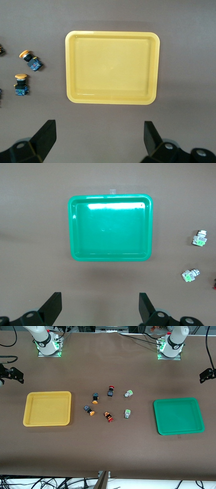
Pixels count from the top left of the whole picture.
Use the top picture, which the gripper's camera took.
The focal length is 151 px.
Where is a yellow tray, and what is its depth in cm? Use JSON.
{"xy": [69, 69], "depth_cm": 54.8}
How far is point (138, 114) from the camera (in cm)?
60.0
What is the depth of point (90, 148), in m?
0.630
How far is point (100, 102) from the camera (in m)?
0.572
